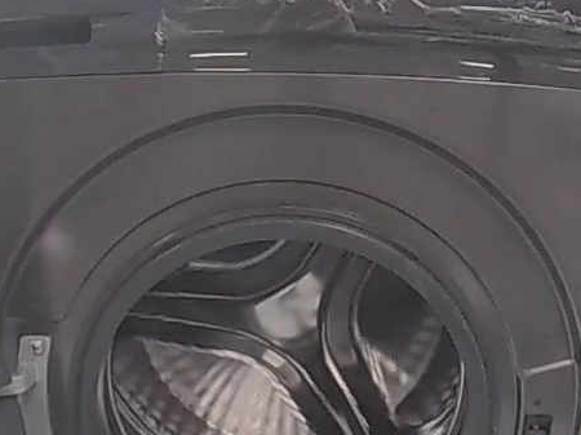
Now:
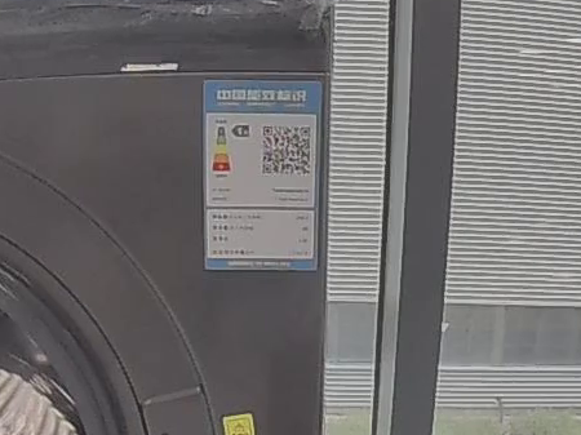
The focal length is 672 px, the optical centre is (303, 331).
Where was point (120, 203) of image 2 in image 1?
[541, 198]
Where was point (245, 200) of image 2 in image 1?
out of view
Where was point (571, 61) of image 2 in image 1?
out of view
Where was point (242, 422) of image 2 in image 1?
out of view
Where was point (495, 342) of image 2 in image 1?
out of view
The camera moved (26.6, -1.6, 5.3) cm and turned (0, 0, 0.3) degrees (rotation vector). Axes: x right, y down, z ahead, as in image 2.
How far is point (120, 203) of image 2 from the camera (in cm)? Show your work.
In image 1: (541, 198)
Lens distortion: too large to triangulate
Depth ≈ 38.0 cm
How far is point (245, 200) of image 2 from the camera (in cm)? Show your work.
In image 1: out of view, so can't triangulate
Depth ≈ 38.1 cm
